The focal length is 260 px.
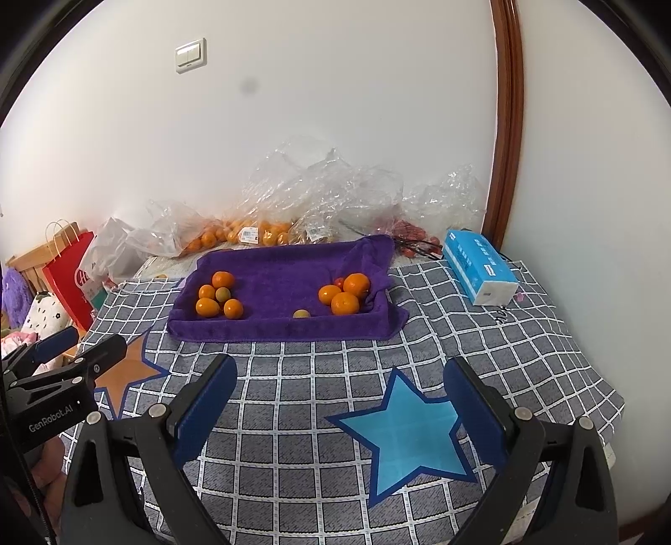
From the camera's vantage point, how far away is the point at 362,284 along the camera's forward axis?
15.55 inches

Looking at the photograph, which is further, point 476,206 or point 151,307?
point 476,206

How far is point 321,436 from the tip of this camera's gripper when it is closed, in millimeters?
166

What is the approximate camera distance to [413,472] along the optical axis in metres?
0.20

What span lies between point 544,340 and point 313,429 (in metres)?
0.37

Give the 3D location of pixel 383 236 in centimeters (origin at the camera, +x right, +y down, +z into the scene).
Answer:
(8.6, -9.9, 50.8)

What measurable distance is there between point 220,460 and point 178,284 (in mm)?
382

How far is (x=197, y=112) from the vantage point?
46.6 cm

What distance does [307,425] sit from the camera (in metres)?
0.25

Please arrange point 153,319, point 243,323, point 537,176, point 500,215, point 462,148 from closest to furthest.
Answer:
point 243,323
point 153,319
point 537,176
point 462,148
point 500,215

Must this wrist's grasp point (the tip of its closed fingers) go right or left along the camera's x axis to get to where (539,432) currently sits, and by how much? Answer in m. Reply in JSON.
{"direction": "right", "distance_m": 0.061}

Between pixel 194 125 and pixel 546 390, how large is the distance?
2.905 feet

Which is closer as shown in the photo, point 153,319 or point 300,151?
point 153,319

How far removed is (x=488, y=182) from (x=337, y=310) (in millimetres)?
573

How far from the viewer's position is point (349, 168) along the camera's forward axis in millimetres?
565

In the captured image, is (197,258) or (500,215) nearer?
(197,258)

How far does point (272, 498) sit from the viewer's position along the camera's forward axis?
0.18m

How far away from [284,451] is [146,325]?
1.118 ft

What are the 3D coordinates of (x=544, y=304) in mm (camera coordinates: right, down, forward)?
(410, 37, 401)

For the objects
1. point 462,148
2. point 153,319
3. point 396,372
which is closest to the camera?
point 396,372

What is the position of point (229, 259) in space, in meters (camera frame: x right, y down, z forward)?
(-0.224, -0.053, 0.486)

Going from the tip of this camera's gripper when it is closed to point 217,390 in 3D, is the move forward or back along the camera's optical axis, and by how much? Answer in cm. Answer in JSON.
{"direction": "back", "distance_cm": 4.1}

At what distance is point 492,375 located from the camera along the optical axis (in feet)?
0.93

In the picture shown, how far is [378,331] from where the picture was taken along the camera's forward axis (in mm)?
348

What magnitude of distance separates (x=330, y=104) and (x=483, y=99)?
39.5 cm

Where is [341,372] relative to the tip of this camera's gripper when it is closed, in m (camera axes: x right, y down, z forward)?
(0.000, 0.073, 0.184)

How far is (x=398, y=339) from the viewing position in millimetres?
353
